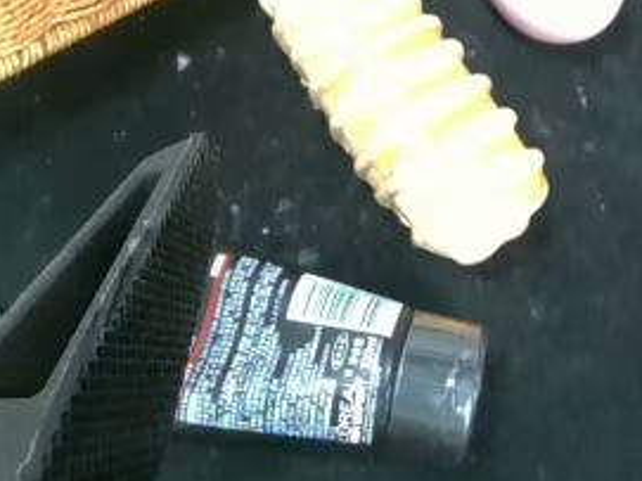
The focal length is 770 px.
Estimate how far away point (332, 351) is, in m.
0.244
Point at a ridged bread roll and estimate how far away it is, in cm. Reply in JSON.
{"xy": [422, 129], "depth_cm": 28.7}
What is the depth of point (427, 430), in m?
0.240
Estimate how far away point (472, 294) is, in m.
0.305
